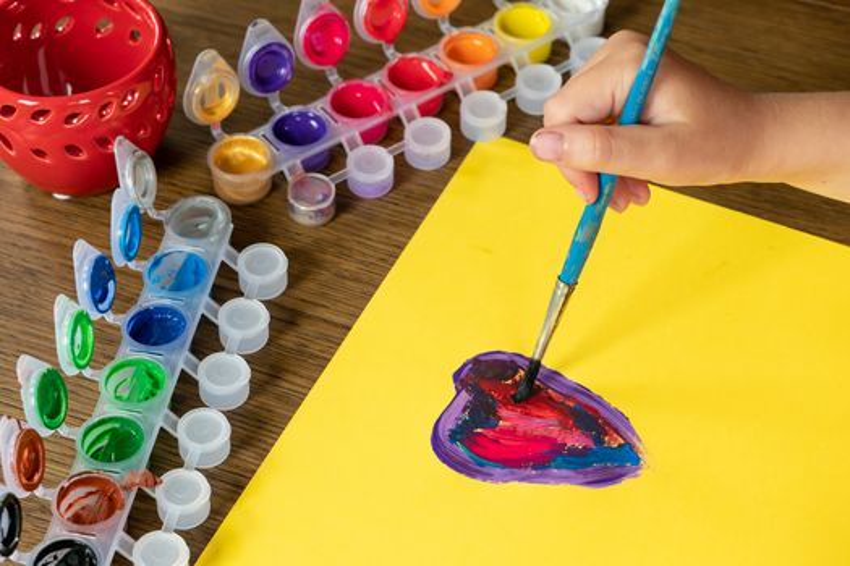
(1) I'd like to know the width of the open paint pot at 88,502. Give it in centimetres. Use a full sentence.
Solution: The width of the open paint pot at 88,502 is 2.6 cm.
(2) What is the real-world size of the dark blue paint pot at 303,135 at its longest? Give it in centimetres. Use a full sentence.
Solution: Measured end to end, the dark blue paint pot at 303,135 is approximately 2.9 cm.
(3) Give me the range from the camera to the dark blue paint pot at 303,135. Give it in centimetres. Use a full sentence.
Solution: The dark blue paint pot at 303,135 is at a depth of 81.1 cm.
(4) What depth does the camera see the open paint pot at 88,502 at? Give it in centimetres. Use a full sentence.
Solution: Relative to the camera, the open paint pot at 88,502 sits at a depth of 68.2 cm.
